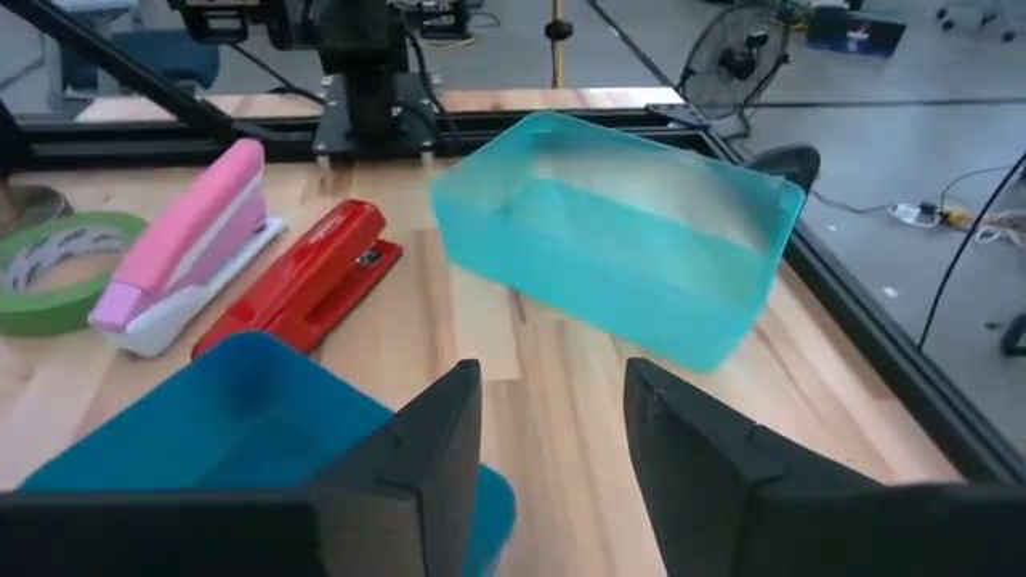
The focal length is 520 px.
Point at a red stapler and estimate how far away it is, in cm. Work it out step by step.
Location: (323, 278)
Edge pixels: (269, 267), (330, 328)
Size in pixels = √((330 − 269)² + (328 − 267)²) = 86 px
Real size ≈ 5.8 cm
Distance = focal length × real size / size in pixels = 520 × 5.8 / 86 = 35.1 cm
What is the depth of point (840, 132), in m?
2.545
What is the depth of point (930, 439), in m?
0.323
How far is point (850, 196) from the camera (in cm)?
211.1
